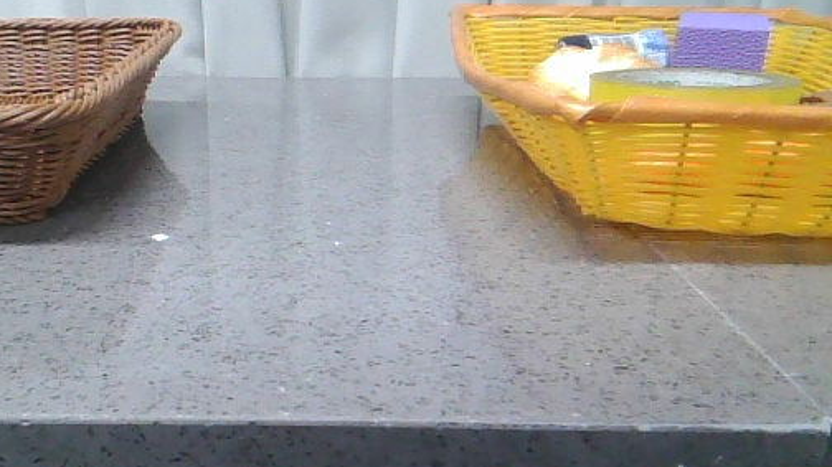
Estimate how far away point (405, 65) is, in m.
0.83
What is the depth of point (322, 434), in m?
0.25
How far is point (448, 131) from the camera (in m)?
0.85
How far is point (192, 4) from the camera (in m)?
0.82
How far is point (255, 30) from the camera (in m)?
0.81
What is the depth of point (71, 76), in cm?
66.1
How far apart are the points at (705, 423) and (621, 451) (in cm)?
2.7
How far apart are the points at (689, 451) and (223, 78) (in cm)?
68.1
